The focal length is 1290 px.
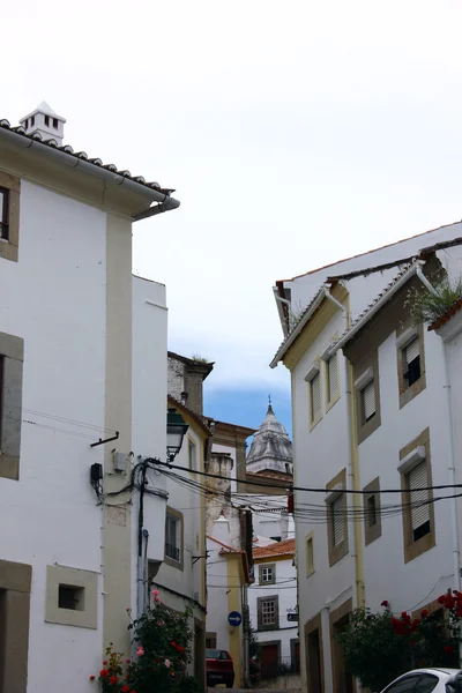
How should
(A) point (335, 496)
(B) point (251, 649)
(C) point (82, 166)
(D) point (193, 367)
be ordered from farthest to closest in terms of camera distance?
(B) point (251, 649), (D) point (193, 367), (A) point (335, 496), (C) point (82, 166)

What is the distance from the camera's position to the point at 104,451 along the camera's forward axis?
20719mm

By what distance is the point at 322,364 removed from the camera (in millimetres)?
31281

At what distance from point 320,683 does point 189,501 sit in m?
5.98

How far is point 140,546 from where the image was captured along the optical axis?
20.8 m

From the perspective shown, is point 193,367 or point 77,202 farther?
point 193,367

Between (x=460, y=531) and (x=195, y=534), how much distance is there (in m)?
12.8

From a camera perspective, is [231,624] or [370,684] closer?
[370,684]

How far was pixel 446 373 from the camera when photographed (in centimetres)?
2344

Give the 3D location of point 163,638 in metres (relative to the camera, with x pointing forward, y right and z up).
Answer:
(19.64, -1.03, -4.43)

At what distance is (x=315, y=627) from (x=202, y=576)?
17.0 feet

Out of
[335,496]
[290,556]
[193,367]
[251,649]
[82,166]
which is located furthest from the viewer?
[290,556]

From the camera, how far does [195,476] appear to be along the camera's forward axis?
35812mm

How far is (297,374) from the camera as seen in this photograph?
3388 centimetres

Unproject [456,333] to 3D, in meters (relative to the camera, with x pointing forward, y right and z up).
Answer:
(23.05, 4.02, 0.24)

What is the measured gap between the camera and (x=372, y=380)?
28.1 metres

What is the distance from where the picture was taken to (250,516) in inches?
2099

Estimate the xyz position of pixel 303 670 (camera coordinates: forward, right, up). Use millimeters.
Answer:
(31844, 1776, -7970)

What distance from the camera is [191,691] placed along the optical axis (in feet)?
65.0

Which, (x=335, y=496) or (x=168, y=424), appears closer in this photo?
(x=168, y=424)

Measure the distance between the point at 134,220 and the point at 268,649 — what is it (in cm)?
5082

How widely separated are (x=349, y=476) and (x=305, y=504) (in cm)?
376

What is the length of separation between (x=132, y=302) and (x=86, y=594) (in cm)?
515
